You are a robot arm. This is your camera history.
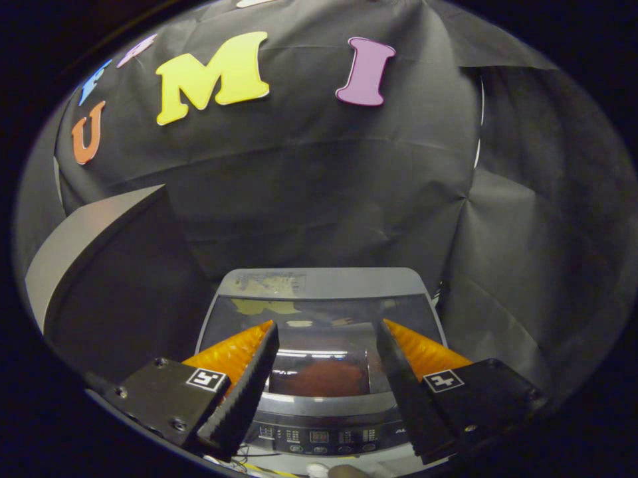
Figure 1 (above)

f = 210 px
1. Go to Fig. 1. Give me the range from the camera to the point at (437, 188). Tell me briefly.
I'd estimate 555 millimeters.
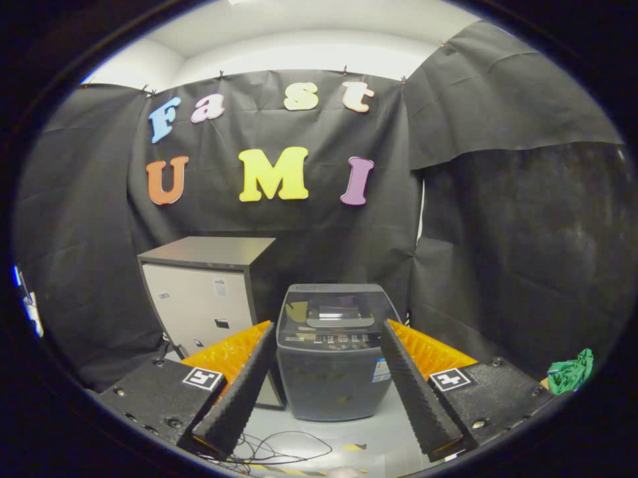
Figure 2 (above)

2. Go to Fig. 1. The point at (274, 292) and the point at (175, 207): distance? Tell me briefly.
Roughly 574 millimeters.
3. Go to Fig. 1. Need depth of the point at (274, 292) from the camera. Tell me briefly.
Approximately 334 millimeters.
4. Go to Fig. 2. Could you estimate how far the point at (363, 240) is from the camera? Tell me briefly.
The point at (363, 240) sits about 1173 millimeters away.
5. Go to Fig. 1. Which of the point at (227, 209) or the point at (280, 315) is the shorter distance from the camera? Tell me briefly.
The closer one is the point at (280, 315).
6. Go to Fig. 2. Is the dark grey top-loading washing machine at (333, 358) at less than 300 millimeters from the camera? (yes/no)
no
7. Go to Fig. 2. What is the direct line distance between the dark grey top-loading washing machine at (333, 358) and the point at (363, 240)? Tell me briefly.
My estimate is 794 millimeters.
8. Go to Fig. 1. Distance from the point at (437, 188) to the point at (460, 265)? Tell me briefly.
Close to 304 millimeters.
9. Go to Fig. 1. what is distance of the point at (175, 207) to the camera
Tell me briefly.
625 millimeters.
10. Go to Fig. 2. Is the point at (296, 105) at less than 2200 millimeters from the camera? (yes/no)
yes
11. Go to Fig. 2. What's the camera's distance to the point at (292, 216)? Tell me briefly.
1106 millimeters or so.
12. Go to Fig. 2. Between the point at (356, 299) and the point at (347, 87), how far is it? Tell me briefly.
That's roughly 1267 millimeters.
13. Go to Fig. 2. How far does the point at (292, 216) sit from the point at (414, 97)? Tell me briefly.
roughly 1017 millimeters
